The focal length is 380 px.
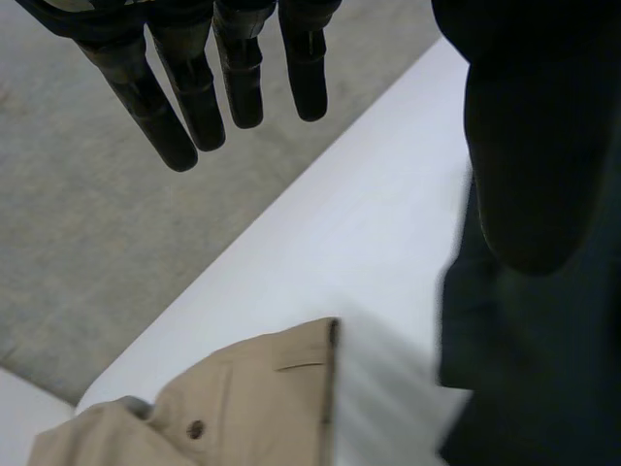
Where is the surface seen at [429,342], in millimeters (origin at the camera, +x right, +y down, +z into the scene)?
(95, 85, 306)

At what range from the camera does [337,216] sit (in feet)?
1.78

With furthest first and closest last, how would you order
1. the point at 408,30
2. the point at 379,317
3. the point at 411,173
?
the point at 408,30 → the point at 411,173 → the point at 379,317

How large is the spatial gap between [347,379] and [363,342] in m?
0.04

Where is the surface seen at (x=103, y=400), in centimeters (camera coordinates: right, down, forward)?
(-33.4, 26.4, 60.6)

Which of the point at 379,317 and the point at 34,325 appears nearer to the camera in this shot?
the point at 379,317

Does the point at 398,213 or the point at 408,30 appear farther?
the point at 408,30

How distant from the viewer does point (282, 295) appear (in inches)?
18.98

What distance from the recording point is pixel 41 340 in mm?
630

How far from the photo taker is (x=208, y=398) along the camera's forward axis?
1.163 feet

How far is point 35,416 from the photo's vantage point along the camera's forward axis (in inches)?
23.18

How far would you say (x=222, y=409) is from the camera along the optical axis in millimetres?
342

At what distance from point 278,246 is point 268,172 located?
21.5 centimetres

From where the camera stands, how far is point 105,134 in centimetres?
59.9

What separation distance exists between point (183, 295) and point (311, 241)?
30.6 cm

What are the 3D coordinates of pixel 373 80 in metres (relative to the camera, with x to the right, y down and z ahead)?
(0.134, -0.338, 0.823)

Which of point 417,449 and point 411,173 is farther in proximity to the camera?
point 411,173

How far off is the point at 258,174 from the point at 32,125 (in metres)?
0.36

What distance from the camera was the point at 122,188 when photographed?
62.8cm

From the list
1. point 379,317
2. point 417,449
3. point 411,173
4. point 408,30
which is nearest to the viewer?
point 417,449

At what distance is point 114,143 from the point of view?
0.61 metres

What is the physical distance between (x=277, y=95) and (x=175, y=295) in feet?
1.40

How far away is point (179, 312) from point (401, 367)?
47.0 cm
